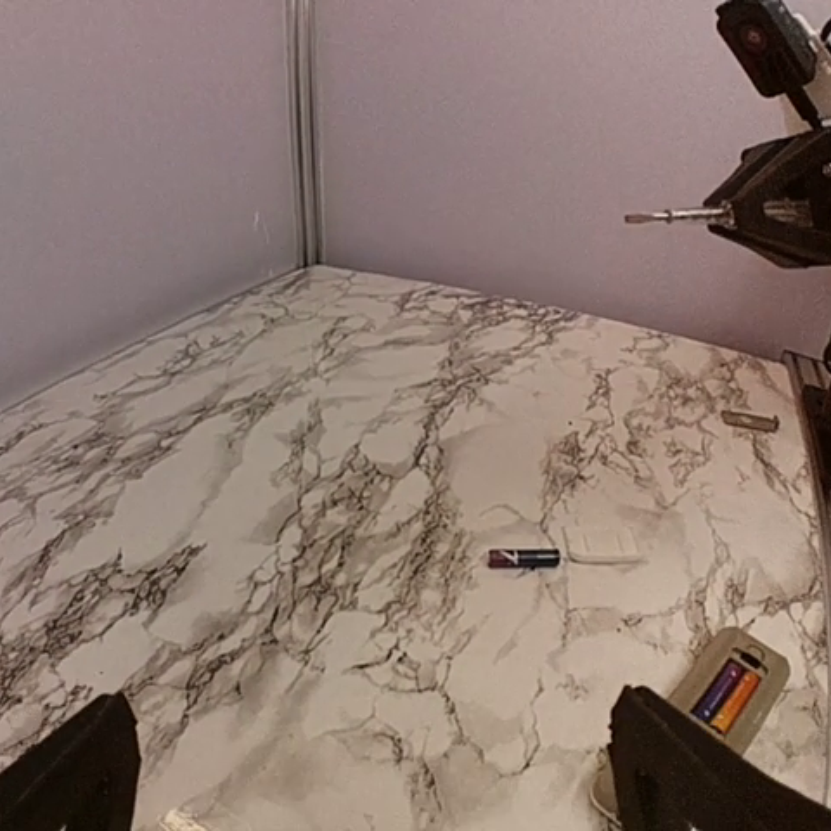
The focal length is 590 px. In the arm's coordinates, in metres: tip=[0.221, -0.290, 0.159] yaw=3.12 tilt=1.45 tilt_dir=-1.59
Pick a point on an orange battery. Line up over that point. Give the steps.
Orange battery: at (750, 679)
Where the gripper would land: below the picture
Gap right in the picture ~ 0.185 m
Gap up in the picture ~ 0.081 m
Picture right, in the arm's axes = (cos(yaw), sin(yaw)) = (cos(3.12), sin(3.12)) = (-1.000, 0.022)
Picture up, in the arm's axes = (-sin(yaw), cos(yaw)) = (-0.022, -1.000)
Move = gap right * picture right + gap up * picture up = 0.185 * (-1.000, 0.022) + 0.081 * (-0.022, -1.000) = (-0.187, -0.077) m
Target = tip + move = (0.221, -0.290) + (-0.187, -0.077) = (0.034, -0.367) m
Distance to move = sqrt((-0.187)**2 + (-0.077)**2) = 0.202 m
Lined up to begin with (within 0.02 m)? 0.202 >= 0.02, so no
